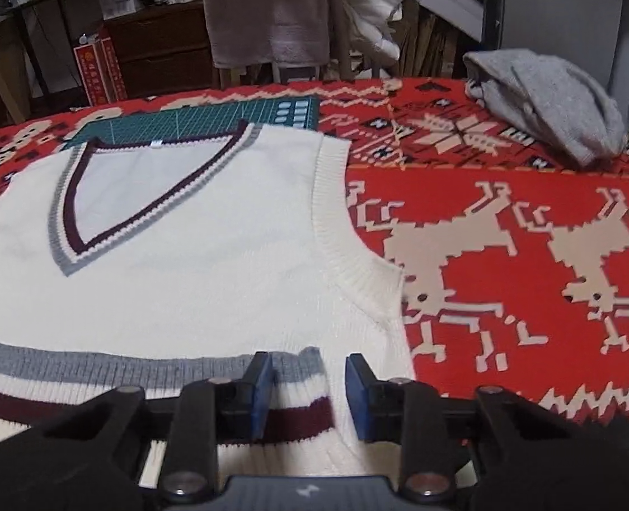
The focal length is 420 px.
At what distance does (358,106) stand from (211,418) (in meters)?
0.404

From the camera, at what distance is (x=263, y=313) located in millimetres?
207

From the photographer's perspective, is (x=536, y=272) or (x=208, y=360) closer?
(x=208, y=360)

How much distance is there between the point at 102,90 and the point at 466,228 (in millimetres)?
2080

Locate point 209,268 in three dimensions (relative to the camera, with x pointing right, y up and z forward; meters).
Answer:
(-0.062, -0.008, 0.239)

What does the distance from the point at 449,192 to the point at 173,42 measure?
1.651 m

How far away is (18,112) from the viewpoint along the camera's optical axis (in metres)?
1.976

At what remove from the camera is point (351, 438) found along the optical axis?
0.156 meters

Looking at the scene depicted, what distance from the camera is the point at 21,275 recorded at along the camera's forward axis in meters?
0.248

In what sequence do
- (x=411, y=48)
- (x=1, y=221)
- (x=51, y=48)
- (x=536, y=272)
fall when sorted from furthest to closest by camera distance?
(x=51, y=48), (x=411, y=48), (x=1, y=221), (x=536, y=272)

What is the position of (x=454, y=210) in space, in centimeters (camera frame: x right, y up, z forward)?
(9.8, 3.2, 28.0)

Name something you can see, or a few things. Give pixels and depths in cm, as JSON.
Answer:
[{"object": "desk", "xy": [547, 184], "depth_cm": 29.7}, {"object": "grey garment", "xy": [547, 106], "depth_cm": 31.8}]

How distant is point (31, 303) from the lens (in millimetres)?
226

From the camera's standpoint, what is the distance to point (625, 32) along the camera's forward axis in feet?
3.631

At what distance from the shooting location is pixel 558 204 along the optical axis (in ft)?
0.912

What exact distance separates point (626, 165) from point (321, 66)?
0.709m

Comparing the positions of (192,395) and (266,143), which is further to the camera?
(266,143)

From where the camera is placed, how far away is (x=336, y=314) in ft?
0.661
